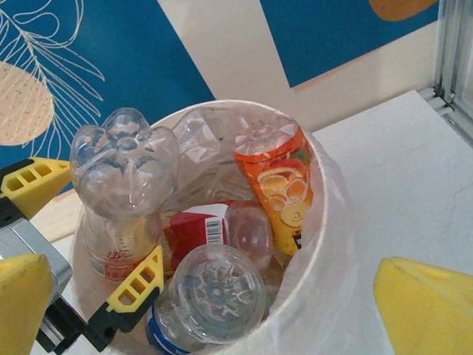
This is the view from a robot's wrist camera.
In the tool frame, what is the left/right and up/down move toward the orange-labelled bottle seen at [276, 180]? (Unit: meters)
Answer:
right 0.055 meters; down 0.073 meters
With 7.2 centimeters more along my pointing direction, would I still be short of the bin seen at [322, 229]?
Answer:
yes
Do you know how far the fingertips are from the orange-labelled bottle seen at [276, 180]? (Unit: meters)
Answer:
0.194 meters
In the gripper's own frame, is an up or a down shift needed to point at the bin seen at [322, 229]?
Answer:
down
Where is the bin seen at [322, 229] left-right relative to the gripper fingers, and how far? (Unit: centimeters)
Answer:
right 8.0 centimeters
